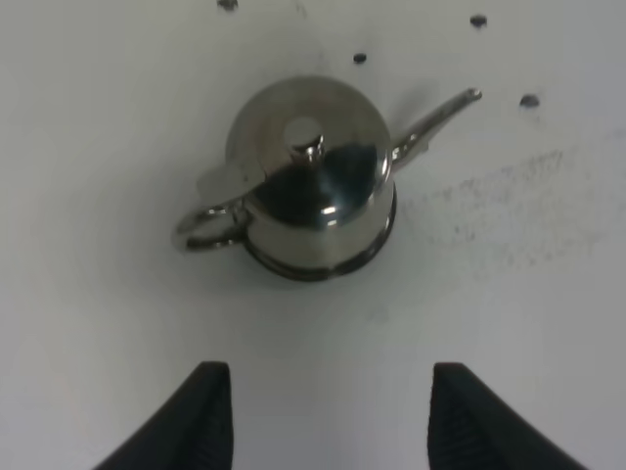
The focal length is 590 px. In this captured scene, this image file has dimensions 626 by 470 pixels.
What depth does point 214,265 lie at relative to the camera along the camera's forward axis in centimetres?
32.2

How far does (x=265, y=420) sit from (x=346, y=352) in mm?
53

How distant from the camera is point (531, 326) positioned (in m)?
0.30

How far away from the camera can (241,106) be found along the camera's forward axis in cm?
34.8

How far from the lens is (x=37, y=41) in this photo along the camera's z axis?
1.208 feet

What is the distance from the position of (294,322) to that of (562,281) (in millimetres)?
141

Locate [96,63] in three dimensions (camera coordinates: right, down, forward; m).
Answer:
(-0.134, -0.106, 0.361)

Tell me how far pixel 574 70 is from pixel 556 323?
14.7cm

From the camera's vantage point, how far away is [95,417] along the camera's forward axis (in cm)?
30.2

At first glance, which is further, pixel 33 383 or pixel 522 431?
pixel 33 383

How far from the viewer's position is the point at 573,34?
35.1 centimetres

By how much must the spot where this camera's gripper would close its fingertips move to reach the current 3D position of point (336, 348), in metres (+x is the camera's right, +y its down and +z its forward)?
(0.006, 0.026, 0.182)

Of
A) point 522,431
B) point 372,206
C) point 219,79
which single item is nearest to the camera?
point 522,431

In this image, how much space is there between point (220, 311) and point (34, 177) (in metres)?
0.14

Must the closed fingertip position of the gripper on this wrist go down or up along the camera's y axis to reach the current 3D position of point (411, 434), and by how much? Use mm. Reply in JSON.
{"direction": "down", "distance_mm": 66}

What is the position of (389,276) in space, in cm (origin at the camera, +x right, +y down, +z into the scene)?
(3.8, 2.0, 31.5)

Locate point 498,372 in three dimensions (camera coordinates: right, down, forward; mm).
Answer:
(90, 67, 299)

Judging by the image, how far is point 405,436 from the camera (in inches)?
11.52

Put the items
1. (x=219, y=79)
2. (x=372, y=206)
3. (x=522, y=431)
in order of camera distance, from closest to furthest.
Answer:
(x=522, y=431), (x=372, y=206), (x=219, y=79)

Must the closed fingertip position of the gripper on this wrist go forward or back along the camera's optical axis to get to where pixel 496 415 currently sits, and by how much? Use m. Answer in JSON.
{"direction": "back", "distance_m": 0.027}

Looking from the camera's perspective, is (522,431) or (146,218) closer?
(522,431)

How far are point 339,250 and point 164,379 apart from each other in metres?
0.11

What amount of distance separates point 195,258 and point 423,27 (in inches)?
7.55

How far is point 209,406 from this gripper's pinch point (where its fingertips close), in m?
0.03

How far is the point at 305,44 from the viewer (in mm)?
358

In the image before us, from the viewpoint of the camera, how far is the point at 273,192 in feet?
0.80
